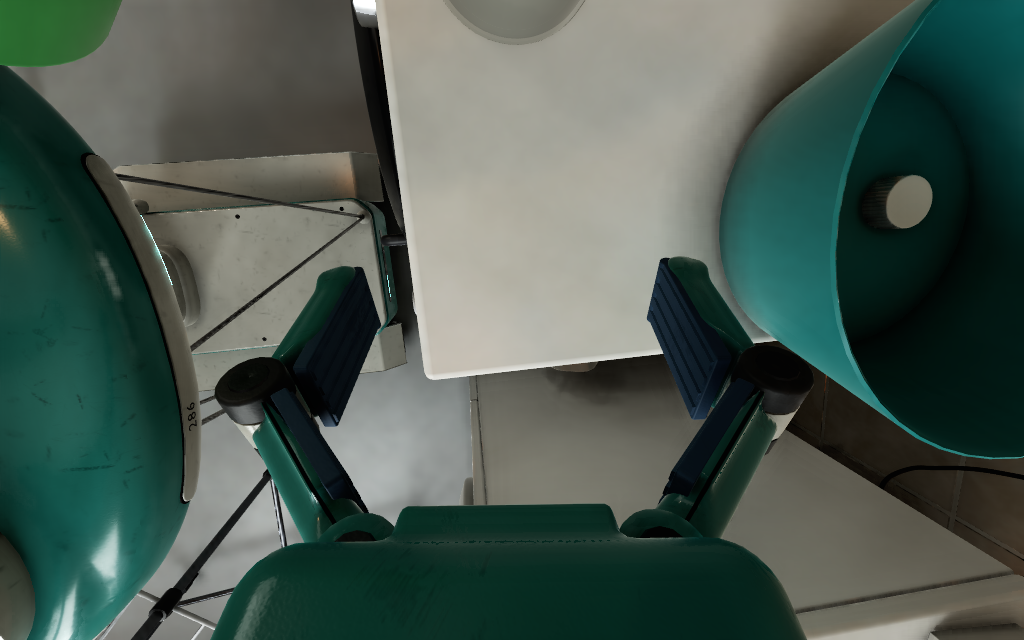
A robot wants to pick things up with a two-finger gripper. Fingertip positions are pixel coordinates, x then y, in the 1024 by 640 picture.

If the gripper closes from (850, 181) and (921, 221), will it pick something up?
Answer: Yes

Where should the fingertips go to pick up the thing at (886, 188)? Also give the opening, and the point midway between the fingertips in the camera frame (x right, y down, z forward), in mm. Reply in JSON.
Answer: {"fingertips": [[881, 243], [891, 161]], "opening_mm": 57, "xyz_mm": [270, -85, 298]}

